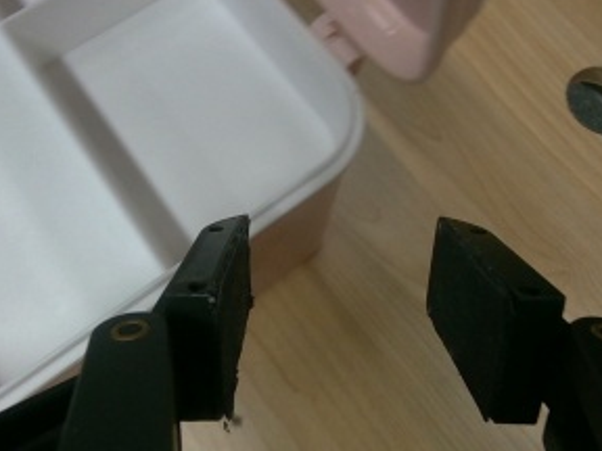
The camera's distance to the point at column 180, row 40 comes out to 17.0 cm.
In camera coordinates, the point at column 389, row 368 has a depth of 24.4 cm.
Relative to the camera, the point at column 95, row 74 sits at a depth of 16.5 cm.
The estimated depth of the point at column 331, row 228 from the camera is 26.5 cm.
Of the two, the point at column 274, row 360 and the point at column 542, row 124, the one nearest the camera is the point at column 274, row 360.
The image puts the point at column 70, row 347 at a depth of 12.0 cm.
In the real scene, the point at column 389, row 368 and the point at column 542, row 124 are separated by 17.8 cm, point to point.
